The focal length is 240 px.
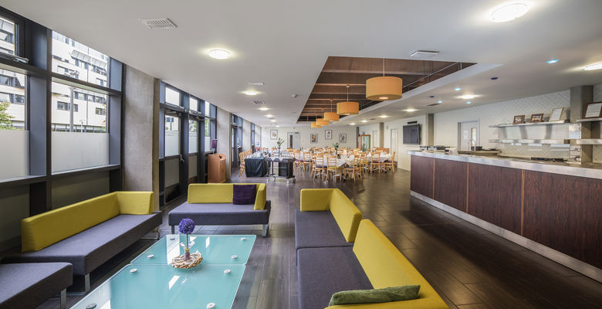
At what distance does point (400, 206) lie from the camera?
529 centimetres

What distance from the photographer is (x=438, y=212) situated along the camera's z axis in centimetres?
491

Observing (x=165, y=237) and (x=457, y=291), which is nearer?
(x=457, y=291)

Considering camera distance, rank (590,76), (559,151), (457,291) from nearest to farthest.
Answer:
(457,291)
(590,76)
(559,151)

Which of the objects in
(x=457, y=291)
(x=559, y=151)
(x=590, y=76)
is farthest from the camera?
(x=559, y=151)

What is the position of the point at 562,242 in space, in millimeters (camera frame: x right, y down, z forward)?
(3044, 1030, 2822)

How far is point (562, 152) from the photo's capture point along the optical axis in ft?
18.6

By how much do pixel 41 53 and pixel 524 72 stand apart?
22.6ft

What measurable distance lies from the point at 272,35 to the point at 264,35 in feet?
0.30

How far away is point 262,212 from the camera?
360 centimetres

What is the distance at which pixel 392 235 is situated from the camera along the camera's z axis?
367 cm

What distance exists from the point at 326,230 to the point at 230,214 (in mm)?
1560

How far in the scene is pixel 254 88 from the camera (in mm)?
5430

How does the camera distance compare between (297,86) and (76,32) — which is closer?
(76,32)

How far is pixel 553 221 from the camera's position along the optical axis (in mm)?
2922

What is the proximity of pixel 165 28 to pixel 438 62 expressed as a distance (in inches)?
214

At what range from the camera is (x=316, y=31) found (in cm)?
257

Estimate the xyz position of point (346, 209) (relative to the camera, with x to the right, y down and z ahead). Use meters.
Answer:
(0.50, 0.60, 2.65)

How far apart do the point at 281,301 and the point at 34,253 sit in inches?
93.4

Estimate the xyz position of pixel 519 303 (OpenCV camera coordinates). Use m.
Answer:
(1.93, 1.32, 2.14)

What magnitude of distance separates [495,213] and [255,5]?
4.42 metres

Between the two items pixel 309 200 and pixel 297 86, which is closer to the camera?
pixel 309 200

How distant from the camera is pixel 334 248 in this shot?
231cm
